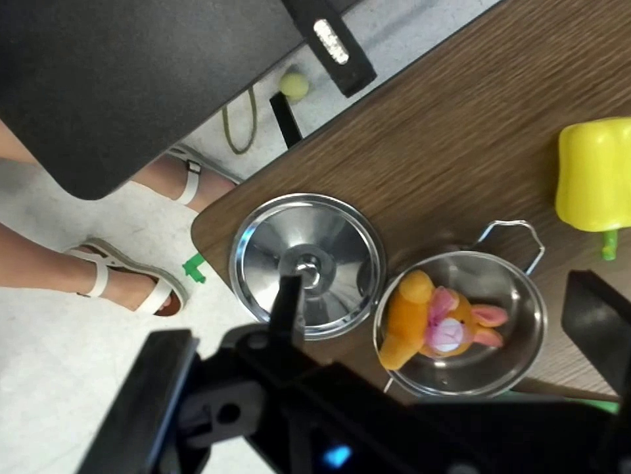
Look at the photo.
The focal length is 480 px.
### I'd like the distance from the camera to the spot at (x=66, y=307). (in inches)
46.2in

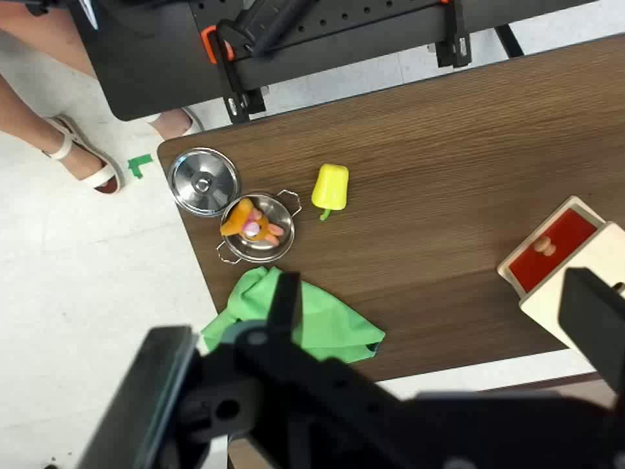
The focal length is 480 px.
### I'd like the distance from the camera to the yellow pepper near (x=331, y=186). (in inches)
23.5in

